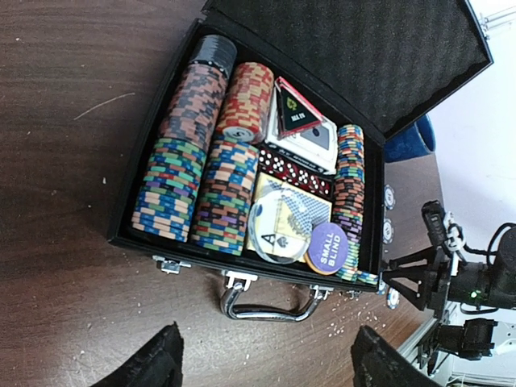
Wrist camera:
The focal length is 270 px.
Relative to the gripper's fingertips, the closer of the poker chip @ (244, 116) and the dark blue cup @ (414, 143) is the poker chip.
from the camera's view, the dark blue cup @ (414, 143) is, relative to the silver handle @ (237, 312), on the right.
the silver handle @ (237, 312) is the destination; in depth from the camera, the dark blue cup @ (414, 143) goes closer
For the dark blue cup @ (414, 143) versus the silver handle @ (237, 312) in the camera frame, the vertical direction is up.
